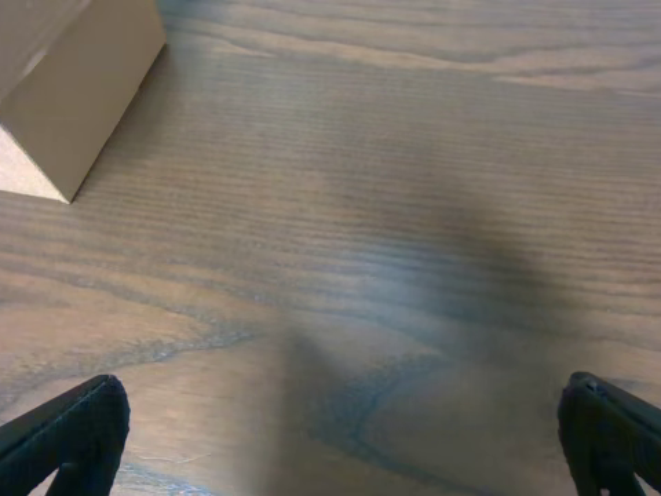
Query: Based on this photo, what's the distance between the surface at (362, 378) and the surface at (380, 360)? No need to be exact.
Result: 0.01 m.
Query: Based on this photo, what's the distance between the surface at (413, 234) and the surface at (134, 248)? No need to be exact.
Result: 0.13 m.
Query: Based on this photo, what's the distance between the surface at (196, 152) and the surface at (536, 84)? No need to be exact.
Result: 0.21 m.
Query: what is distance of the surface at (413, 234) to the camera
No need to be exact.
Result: 0.22 m.
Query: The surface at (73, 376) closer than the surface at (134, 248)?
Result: Yes.
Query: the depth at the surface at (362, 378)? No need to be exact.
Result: 0.19 m.
